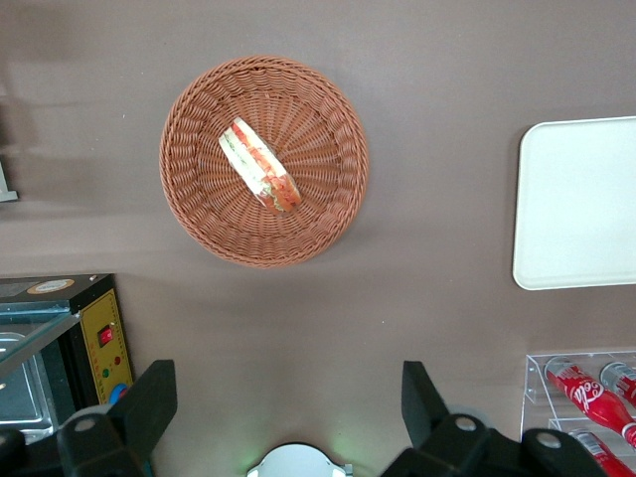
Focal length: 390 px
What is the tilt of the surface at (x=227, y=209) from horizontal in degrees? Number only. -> 4
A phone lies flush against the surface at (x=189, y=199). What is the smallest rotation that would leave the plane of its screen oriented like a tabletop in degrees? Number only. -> 62
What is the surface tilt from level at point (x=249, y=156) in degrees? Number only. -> 48
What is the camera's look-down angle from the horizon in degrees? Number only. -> 76
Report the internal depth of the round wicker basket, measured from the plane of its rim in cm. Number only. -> 5
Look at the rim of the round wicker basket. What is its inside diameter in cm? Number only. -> 27
